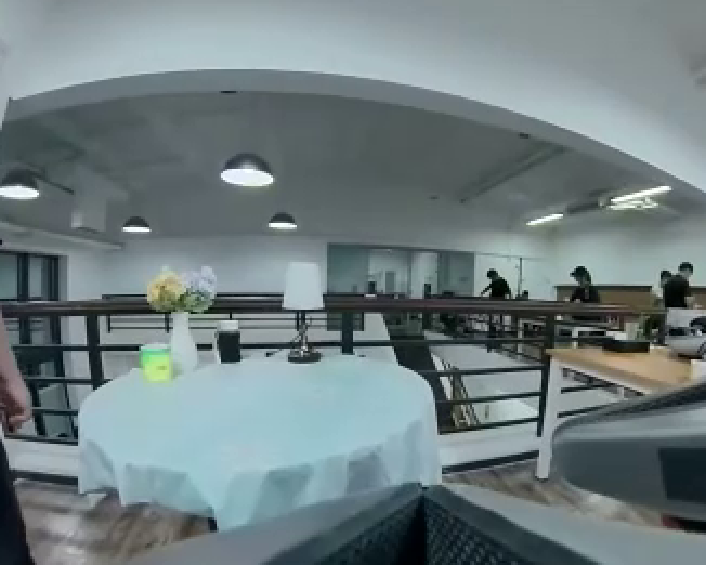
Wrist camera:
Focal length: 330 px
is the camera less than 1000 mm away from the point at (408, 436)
yes

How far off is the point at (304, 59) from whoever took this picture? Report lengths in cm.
159 cm

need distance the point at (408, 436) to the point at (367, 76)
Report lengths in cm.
172 cm

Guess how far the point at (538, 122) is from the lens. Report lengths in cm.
178 cm

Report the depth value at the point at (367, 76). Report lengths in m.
1.63 m

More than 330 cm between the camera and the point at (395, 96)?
no

